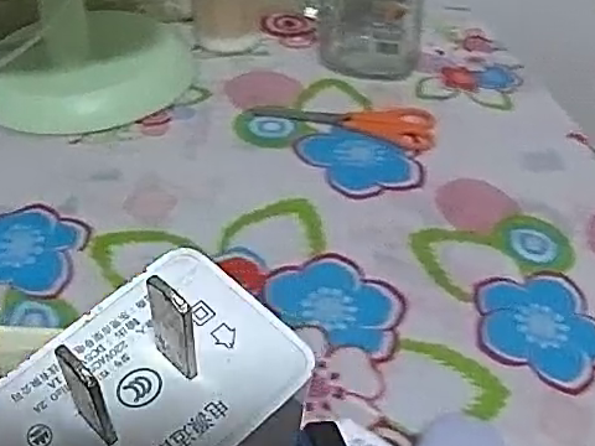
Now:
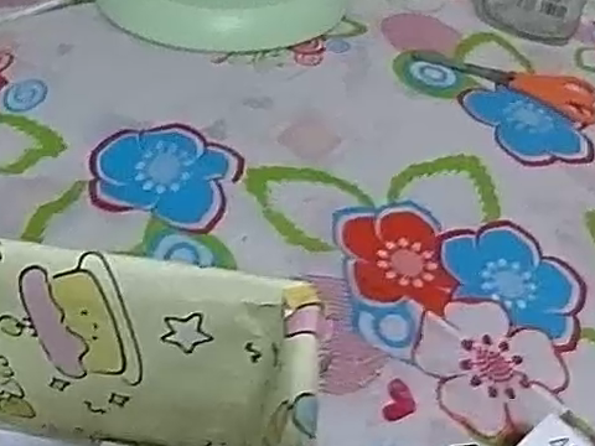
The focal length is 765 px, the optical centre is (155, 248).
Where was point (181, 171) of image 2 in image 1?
[35, 246]
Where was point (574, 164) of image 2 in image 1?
[402, 190]
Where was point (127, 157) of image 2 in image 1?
out of view
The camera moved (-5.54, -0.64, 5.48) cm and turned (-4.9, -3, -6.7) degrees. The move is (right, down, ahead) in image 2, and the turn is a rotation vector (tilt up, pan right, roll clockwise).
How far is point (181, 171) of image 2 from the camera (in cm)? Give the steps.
In image 1: (35, 246)
Lens distortion: small
Without the rotation = (35, 246) rotated by (4.9, 3, 6.7) degrees = (80, 169)
Disparity in x = 80 − 181 = -101 px
Pixels from centre = 80 − 155 = -75 px
Depth = (focal length × move right − pixels from centre × move ahead) / disparity = (765 × (-5.54) − (-75) × 5.48) / (-101) = (-4238.1 − (-411)) / (-101) = -3827.1 / (-101) = 37.9 cm
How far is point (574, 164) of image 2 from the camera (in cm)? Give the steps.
In image 1: (402, 190)
Lens distortion: too large to triangulate
Estimated depth ≈ 37.8 cm
